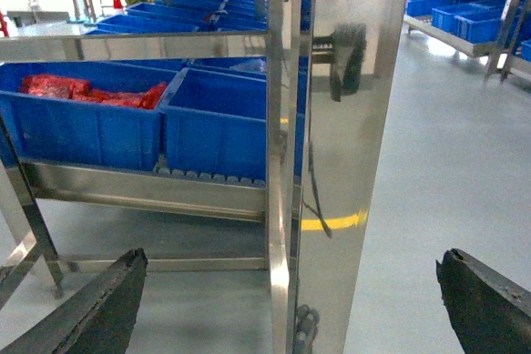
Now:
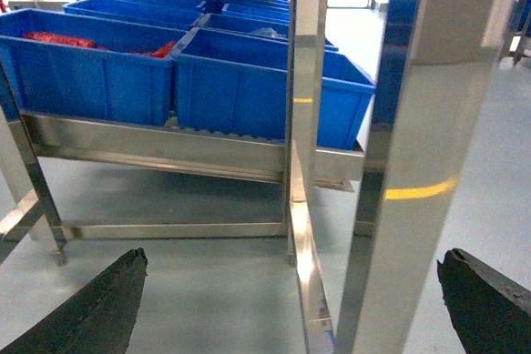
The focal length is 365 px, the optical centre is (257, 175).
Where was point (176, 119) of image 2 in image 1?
[165, 161]
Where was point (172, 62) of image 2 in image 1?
[160, 114]
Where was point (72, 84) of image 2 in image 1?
[67, 133]
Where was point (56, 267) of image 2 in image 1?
[54, 300]
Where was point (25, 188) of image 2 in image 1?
[24, 231]
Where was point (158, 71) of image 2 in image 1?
[147, 122]
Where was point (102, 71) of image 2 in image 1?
[95, 122]
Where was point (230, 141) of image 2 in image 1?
[215, 185]
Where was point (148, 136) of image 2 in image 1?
[138, 180]
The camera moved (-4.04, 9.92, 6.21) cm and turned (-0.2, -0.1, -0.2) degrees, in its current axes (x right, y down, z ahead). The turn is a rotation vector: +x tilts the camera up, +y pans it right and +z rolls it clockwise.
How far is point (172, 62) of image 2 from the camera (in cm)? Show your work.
Same point in image 1: (160, 114)
Lens distortion: small
With the camera's turn undone = (160, 114) rotated by (0.2, 0.1, 0.2) degrees = (161, 112)
Shift in y = 112 - 62 = 50 px
Pixels from centre = 112 - 175 = -63 px
Depth = (focal length * move down - pixels from centre * move ahead) / shift = (365 * 9.92 - (-63) * 6.21) / 50 = (3620.8 - (-391.23)) / 50 = 4012.03 / 50 = 80.2 cm
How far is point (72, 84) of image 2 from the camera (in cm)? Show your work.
Same point in image 1: (67, 133)
Lens distortion: small
With the camera's turn undone = (67, 133) rotated by (0.2, 0.1, 0.2) degrees = (68, 131)
Shift in y = 131 - 84 = 47 px
Pixels from centre = 131 - 175 = -44 px
Depth = (focal length * move down - pixels from centre * move ahead) / shift = (365 * 9.92 - (-44) * 6.21) / 47 = (3620.8 - (-273.24)) / 47 = 3894.04 / 47 = 82.9 cm
